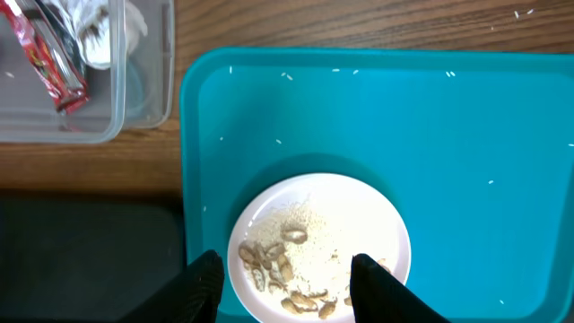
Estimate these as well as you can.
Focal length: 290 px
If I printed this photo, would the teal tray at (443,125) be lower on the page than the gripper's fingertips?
No.

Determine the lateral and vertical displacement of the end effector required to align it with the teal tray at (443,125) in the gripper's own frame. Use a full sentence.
To line the gripper up with the teal tray at (443,125) in its own frame, it should move 15.7cm right and 2.3cm down.

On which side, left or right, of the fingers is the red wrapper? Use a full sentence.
In the photo, the red wrapper is found to the left of the gripper.

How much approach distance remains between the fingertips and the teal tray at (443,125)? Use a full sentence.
The approach-axis offset between the TCP and the teal tray is 20.7cm.

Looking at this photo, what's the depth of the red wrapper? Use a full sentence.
From where the picture was taken, the red wrapper is about 25.3cm away.

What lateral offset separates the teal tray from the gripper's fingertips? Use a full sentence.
Relative to the jaws, the side-to-side position of the teal tray is 15.7cm right.

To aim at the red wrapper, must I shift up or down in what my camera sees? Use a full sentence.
To aim directly at the red wrapper, the end effector must shift, in its own camera frame, up.

